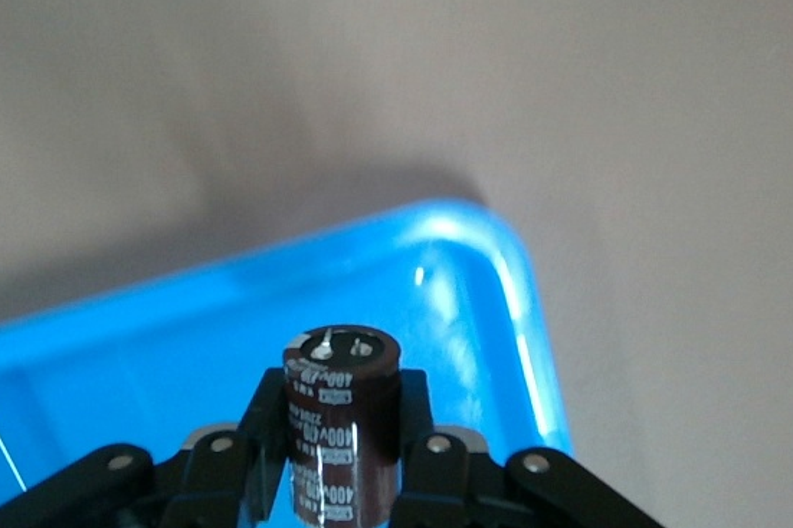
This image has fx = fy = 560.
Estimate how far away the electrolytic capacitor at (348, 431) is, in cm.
13.5
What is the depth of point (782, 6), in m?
0.22
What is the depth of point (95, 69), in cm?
21.1
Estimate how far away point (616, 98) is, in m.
0.23
